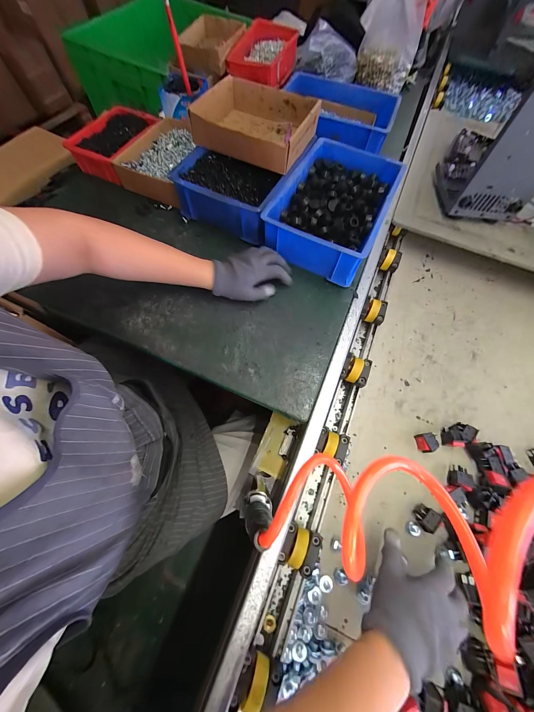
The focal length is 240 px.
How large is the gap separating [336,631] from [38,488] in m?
0.424

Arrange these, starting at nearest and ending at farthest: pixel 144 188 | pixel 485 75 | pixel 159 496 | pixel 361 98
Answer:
1. pixel 159 496
2. pixel 144 188
3. pixel 361 98
4. pixel 485 75

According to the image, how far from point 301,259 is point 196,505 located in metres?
0.504

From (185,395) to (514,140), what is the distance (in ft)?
2.691

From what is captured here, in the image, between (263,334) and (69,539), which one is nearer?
(69,539)

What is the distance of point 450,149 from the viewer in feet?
2.229

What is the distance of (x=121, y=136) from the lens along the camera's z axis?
55.6 cm

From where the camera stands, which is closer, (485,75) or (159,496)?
(159,496)

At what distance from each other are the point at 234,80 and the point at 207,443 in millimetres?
756

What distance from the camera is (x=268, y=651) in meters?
0.309

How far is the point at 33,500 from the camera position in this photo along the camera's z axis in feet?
0.567

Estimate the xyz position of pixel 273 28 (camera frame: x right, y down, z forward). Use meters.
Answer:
(0.017, -0.902, 0.662)

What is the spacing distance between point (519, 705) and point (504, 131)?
0.864 m

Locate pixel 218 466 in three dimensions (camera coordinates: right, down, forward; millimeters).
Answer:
(-98, 221, 482)

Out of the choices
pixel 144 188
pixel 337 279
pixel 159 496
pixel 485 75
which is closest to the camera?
pixel 159 496

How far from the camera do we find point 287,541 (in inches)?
13.23

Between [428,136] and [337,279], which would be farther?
[428,136]

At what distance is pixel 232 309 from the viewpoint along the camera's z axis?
0.438 m

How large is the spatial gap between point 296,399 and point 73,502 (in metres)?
0.285

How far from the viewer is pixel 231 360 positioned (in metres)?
0.406

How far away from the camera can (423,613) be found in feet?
0.865

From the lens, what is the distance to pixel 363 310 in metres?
0.493

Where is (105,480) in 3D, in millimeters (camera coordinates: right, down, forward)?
(-161, 124, 240)
